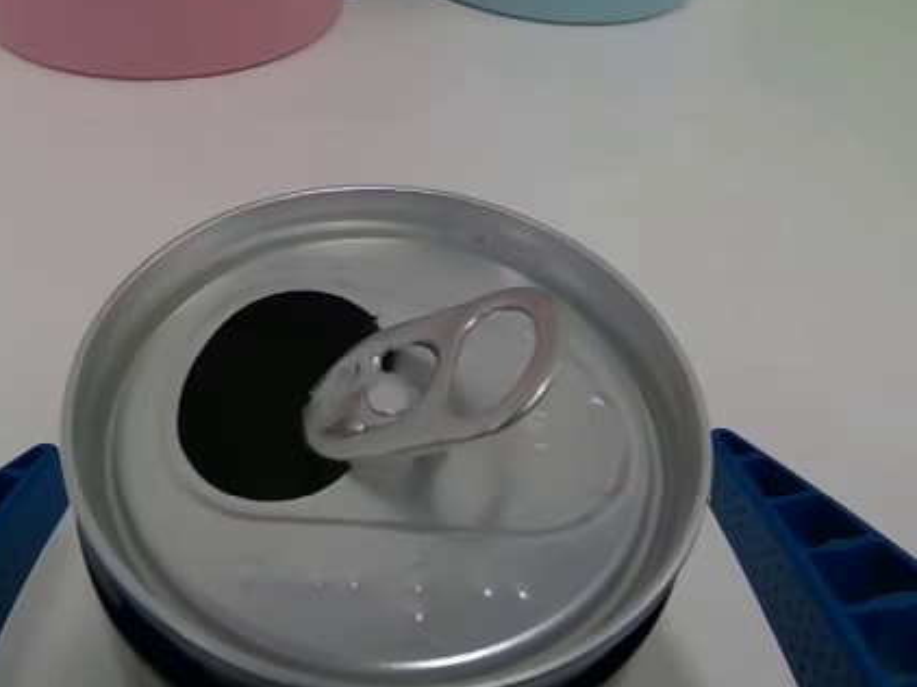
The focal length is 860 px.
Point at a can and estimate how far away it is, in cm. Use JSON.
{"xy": [303, 679], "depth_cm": 5.5}
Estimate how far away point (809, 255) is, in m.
0.25
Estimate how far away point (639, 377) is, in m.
0.08
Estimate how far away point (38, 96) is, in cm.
29.9
